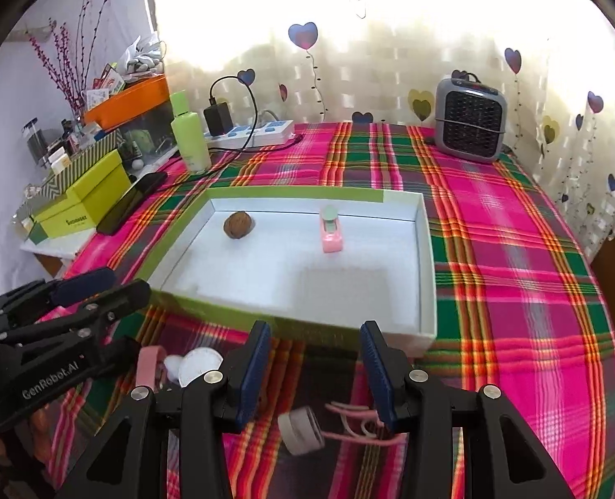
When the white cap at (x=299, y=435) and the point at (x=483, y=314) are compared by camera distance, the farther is the point at (x=483, y=314).
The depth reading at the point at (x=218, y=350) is 7 in.
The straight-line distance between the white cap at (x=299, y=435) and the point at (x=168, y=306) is 6 in.
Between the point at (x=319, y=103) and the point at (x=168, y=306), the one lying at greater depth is the point at (x=319, y=103).
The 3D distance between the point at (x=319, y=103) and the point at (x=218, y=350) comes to 21 in.
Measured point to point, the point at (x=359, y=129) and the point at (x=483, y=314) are 16 in apart.
